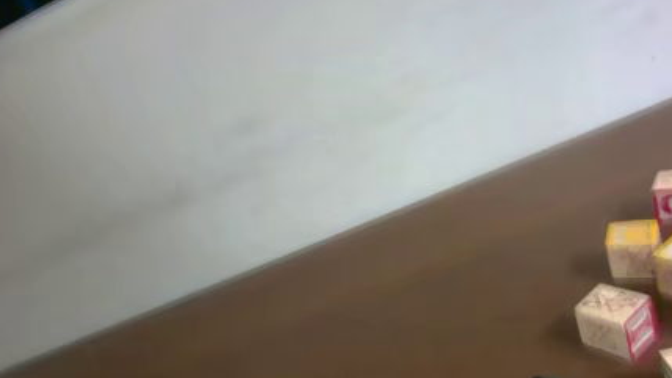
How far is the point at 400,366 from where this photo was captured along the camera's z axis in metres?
0.387

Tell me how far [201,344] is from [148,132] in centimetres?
25.3

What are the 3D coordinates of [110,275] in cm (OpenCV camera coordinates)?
(-29.6, 11.2, 63.2)

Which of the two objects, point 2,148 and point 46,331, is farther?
point 46,331

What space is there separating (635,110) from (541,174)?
15.1cm

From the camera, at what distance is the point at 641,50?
0.614 m

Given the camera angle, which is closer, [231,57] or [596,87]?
[231,57]

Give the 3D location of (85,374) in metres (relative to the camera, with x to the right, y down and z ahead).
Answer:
(-0.296, 0.218, 0.557)

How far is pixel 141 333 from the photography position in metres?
0.595

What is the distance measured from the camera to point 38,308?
63.5cm

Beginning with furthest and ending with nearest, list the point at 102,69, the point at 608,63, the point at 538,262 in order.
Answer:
the point at 608,63
the point at 102,69
the point at 538,262

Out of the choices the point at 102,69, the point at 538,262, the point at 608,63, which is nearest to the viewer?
the point at 538,262

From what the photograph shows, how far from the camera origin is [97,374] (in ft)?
1.791

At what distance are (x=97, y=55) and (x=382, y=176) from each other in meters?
0.358

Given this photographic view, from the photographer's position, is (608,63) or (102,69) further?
(608,63)

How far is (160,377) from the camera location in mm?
491

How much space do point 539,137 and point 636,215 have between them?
0.198 meters

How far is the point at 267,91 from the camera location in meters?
0.586

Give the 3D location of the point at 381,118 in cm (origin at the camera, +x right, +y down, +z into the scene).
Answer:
(5.1, -8.1, 60.9)

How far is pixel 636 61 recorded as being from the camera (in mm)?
618

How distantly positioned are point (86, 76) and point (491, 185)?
47.9 centimetres

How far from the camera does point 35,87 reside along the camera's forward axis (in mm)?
556

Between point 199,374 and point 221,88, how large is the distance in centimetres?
31.3
